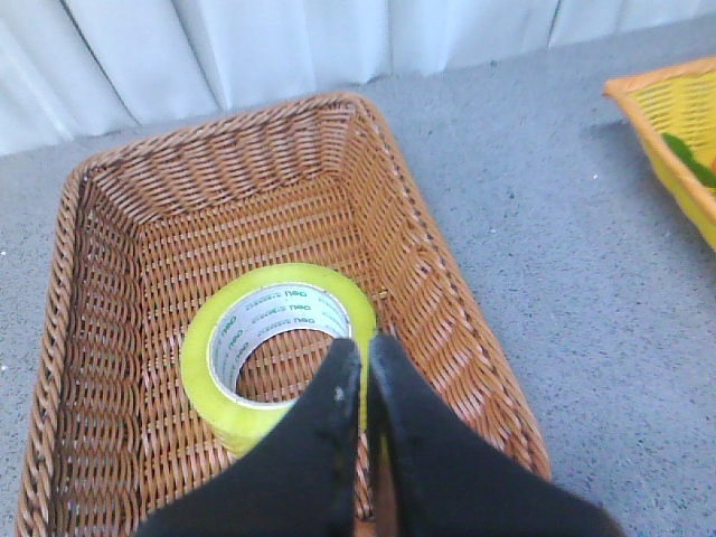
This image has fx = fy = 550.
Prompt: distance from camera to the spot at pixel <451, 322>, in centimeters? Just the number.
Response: 31.5

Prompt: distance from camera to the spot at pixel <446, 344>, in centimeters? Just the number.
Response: 31.8

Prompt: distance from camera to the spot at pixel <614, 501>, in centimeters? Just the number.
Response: 29.8

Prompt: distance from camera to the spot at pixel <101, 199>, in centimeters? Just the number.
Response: 42.5

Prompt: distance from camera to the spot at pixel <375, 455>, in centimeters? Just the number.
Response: 9.0

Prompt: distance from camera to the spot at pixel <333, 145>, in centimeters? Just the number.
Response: 45.5

